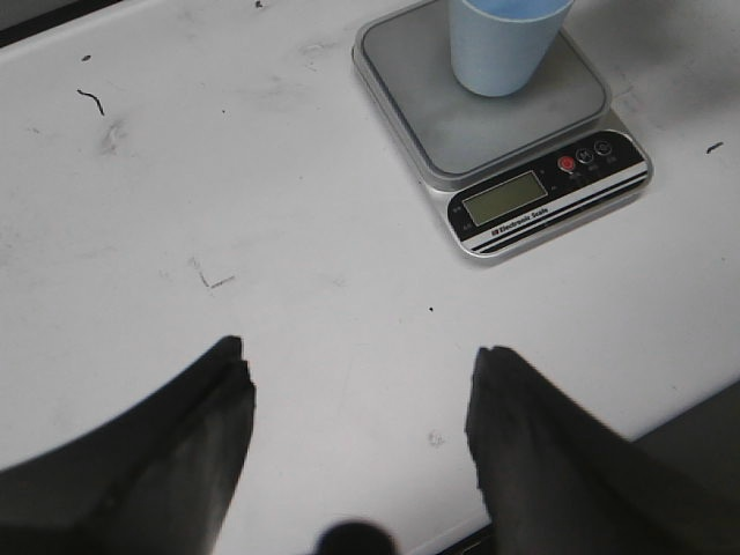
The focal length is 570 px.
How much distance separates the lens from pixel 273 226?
1.316ft

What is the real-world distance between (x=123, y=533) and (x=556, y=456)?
59 millimetres

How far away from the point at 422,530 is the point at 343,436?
0.068m

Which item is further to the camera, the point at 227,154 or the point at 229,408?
the point at 227,154

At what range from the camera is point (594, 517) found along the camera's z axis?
7.4 centimetres

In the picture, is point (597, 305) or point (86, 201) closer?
point (597, 305)

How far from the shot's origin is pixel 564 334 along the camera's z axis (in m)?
0.364

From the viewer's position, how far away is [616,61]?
446 millimetres

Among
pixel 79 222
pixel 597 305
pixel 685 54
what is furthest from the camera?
pixel 685 54

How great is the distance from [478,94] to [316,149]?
12.4 centimetres

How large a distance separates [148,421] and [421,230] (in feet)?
1.057

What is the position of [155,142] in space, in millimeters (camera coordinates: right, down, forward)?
(-163, -83, 432)

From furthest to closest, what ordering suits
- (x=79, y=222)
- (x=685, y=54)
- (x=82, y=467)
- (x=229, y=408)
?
(x=685, y=54)
(x=79, y=222)
(x=229, y=408)
(x=82, y=467)

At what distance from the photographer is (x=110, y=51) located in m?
0.468

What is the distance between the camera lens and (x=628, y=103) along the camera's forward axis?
43.1cm

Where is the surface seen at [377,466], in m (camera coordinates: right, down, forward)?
(0.004, 0.127, 0.337)

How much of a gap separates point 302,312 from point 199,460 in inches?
11.25

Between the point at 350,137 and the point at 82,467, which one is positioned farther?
the point at 350,137

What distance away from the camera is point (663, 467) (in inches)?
2.98

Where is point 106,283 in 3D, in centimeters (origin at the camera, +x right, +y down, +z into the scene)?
(-17.9, 2.2, 38.8)

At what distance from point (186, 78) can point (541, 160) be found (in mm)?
282

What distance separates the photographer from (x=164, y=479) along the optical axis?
78 mm

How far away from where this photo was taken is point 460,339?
365mm
